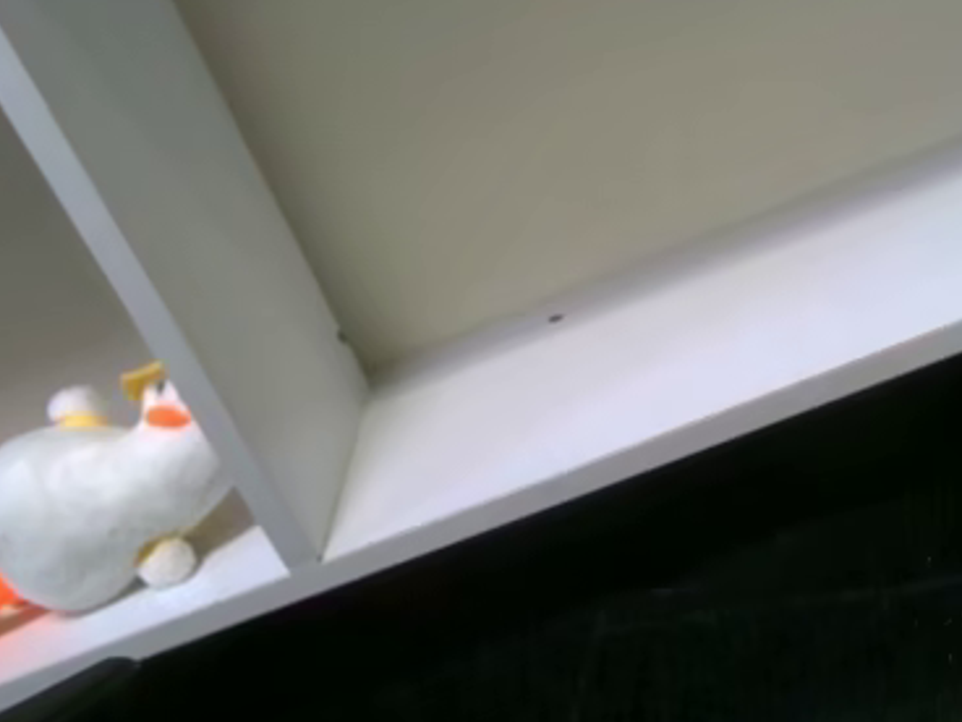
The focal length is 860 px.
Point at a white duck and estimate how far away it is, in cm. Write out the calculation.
Location: (92, 493)
Edge pixels: (14, 440), (78, 611)
Apparent size = √((78 − 14)² + (611 − 440)²) = 183 px
Real size ≈ 7.5 cm
Depth = focal length × real size / apparent size = 860 × 7.5 / 183 = 35.2 cm
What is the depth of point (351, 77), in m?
0.418
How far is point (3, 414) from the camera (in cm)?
45.7
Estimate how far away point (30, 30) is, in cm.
25.6
